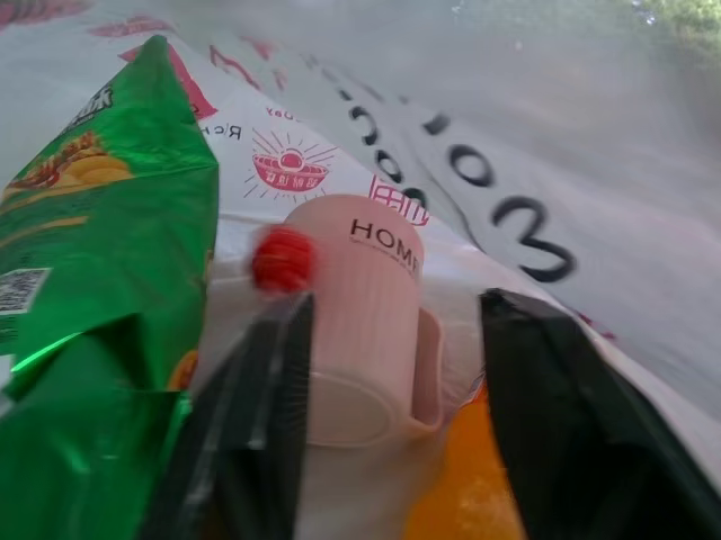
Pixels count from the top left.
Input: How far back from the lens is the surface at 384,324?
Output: The depth of the surface at 384,324 is 0.142 metres.
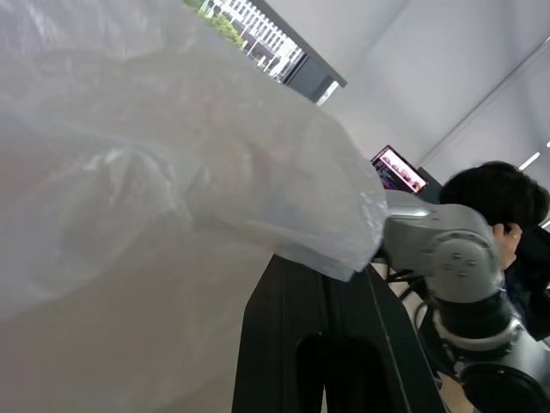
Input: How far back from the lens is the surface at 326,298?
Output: The depth of the surface at 326,298 is 0.066 metres.
